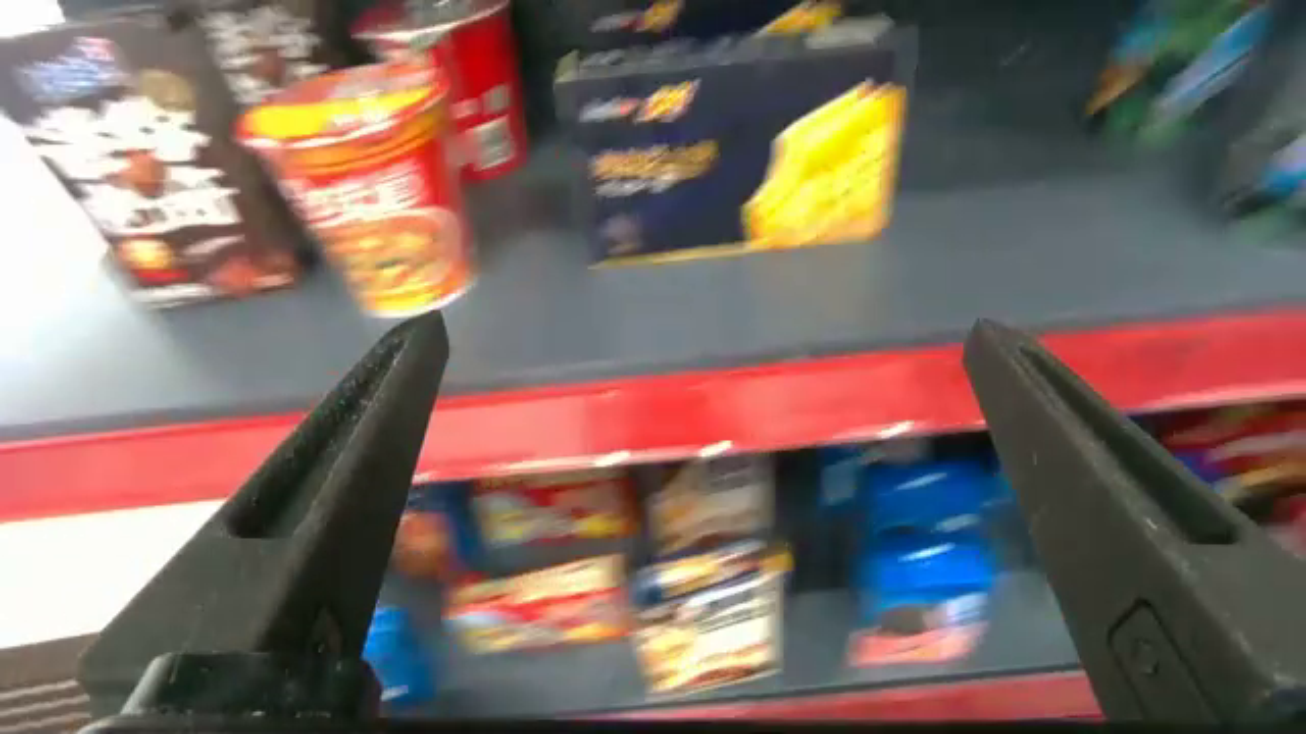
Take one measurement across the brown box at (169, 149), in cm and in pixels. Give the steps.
True span ~ 9.2 cm
Opposite edges: (75, 198), (235, 116)
Apparent span = sqrt((235 - 75)**2 + (198 - 116)**2) = 180 px
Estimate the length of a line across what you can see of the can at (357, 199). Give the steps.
True span ~ 12.2 cm
Opposite edges: (336, 73), (377, 314)
Apparent span = sqrt((377 - 336)**2 + (314 - 73)**2) = 244 px
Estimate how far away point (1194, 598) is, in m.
0.071
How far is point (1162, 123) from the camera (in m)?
0.402
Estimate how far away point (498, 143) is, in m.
0.439
